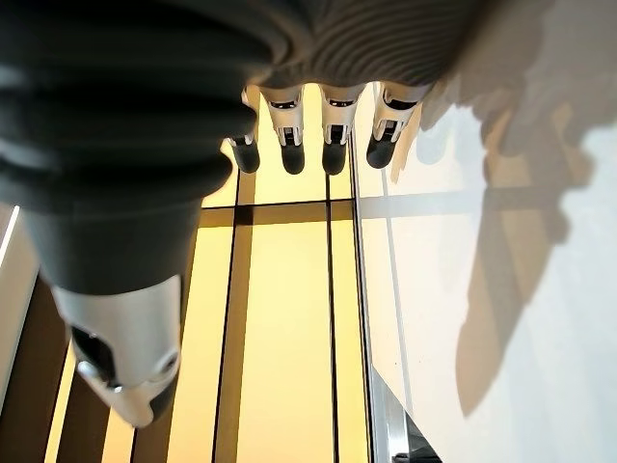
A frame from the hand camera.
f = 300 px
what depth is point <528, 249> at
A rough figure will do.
7 cm
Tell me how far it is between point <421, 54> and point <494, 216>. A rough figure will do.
5 cm
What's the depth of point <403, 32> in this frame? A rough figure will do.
8 cm
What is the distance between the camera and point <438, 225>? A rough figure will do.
12 cm
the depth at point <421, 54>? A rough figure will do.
8 cm
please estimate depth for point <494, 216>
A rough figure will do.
8 cm
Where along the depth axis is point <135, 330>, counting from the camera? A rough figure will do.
6 cm
